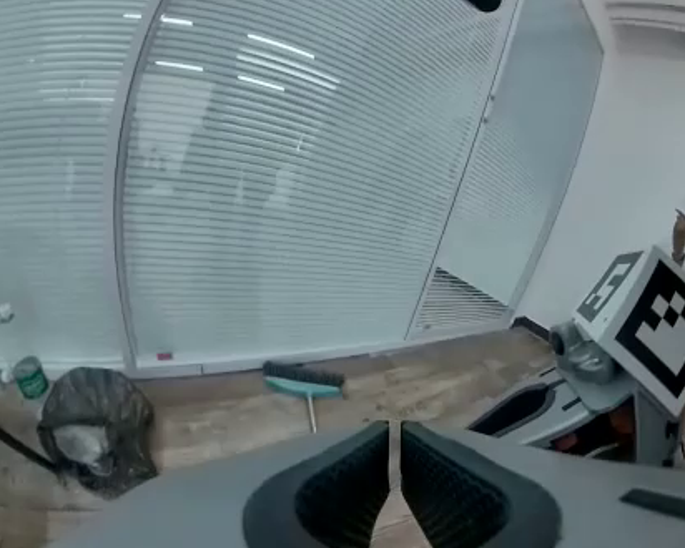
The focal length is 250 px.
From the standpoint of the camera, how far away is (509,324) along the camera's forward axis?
1.606m

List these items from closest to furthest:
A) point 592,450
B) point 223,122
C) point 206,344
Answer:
point 592,450
point 223,122
point 206,344

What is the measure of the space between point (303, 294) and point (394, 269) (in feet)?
1.196

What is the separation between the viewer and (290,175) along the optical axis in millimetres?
709

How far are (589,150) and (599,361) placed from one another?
2166mm

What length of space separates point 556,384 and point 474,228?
1079 mm

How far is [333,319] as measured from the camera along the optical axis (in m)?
0.949

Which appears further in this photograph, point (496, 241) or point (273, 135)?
point (496, 241)

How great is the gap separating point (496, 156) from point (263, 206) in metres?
0.983

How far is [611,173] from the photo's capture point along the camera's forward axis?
3.587 feet

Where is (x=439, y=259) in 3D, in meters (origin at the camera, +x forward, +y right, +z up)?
(1.042, 0.421, 0.068)

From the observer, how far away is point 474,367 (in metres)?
1.098

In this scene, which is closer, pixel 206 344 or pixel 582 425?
pixel 582 425

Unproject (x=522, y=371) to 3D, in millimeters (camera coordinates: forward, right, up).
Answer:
(1120, 1011, -551)

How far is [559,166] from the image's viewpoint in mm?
1167

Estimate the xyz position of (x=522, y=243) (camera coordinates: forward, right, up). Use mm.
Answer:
(1276, 1079, 213)

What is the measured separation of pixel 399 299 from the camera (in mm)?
1041

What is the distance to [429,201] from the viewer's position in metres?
0.911

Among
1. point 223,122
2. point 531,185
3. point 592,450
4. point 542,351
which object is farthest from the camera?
point 542,351

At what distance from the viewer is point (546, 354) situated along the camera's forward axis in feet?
4.435

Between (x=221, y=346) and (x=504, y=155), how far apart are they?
139.5 centimetres

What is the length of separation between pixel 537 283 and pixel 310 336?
170.5 centimetres
